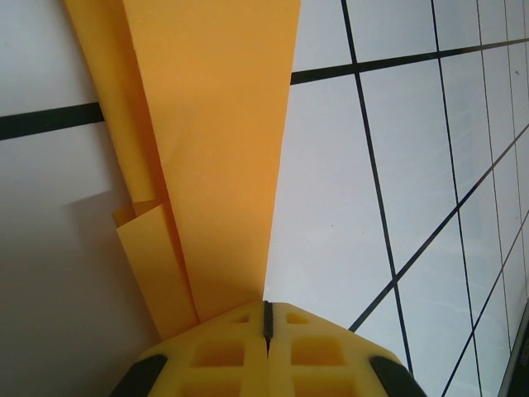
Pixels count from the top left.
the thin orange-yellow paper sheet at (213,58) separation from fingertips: 7 cm
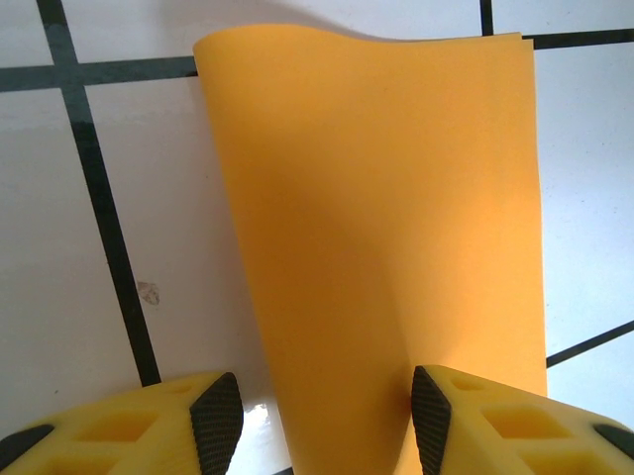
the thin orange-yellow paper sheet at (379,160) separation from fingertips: 6 cm
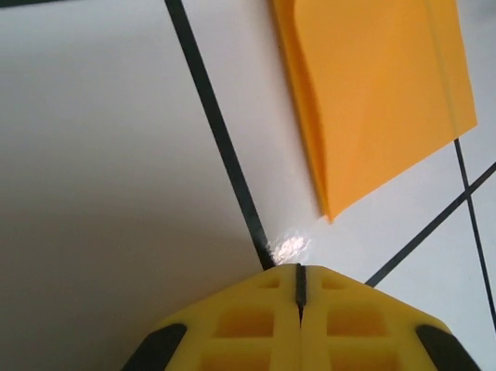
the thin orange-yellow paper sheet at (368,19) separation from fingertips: 8 cm
